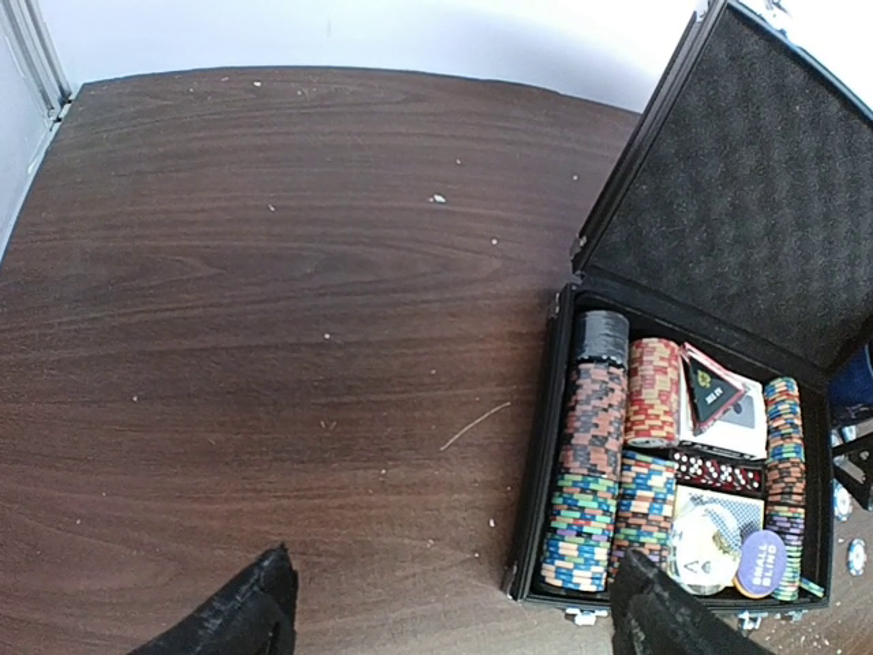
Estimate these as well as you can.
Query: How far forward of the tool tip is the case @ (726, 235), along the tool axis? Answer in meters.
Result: roughly 0.217 meters
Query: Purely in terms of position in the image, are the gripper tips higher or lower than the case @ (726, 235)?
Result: lower
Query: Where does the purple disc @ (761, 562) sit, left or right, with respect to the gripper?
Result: right
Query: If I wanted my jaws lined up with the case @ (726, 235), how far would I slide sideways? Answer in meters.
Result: right: 0.188 meters
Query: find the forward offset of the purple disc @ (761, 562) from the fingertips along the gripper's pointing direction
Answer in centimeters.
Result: roughly 9.7 centimeters
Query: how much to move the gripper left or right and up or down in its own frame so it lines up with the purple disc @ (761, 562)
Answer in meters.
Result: right: 0.216 meters; down: 0.154 meters
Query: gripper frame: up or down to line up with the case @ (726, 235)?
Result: up
